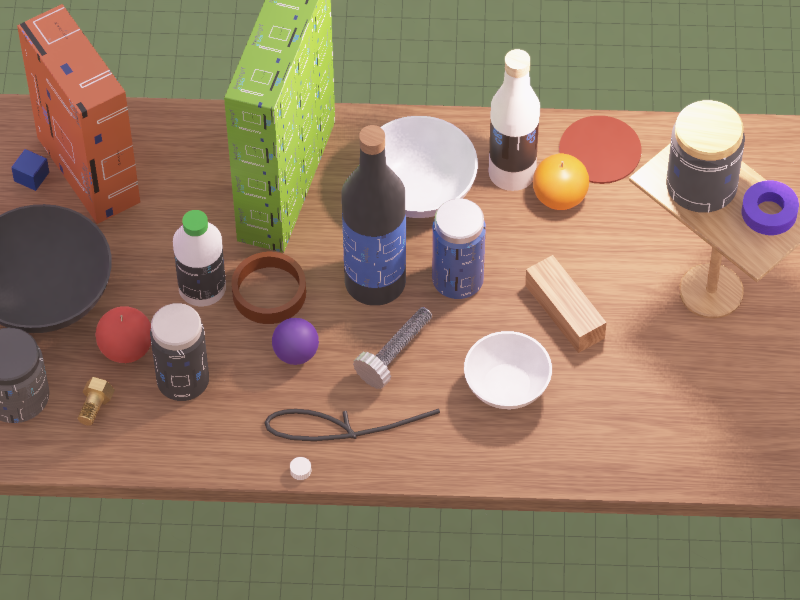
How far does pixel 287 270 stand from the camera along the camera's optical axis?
12.001ft

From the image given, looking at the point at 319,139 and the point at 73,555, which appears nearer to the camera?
the point at 319,139

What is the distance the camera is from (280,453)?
351.9cm

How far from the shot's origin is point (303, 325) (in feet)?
11.660

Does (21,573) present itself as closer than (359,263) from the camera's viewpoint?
No

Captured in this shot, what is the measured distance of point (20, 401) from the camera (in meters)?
3.500

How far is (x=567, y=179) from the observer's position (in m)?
3.661

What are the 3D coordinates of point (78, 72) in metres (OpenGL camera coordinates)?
(-0.385, 0.272, -3.540)

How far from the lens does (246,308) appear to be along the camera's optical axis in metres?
3.605

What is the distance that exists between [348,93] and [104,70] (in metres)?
1.333

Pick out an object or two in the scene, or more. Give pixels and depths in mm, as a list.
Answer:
- bottle (374, 225): 3488 mm

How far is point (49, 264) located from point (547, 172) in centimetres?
62.7

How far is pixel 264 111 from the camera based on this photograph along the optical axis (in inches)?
135.27

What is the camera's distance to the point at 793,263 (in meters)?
3.665

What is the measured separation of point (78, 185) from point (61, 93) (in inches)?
7.22

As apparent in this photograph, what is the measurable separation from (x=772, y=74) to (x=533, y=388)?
1.462 meters

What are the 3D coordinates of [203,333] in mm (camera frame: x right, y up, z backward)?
(-231, -39, -3482)

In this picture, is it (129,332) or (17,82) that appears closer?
(129,332)
